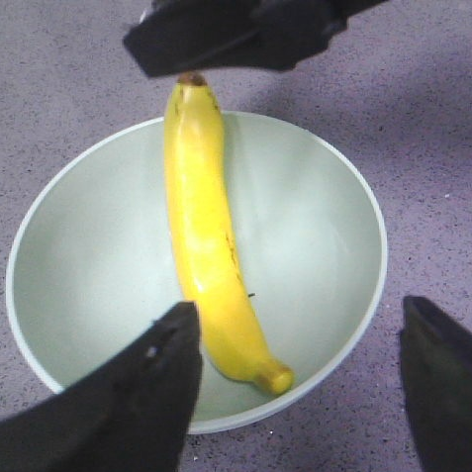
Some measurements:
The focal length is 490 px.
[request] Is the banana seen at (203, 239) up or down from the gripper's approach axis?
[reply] Down.
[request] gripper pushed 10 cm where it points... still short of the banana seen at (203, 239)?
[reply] Yes.
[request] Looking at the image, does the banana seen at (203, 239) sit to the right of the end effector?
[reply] No.
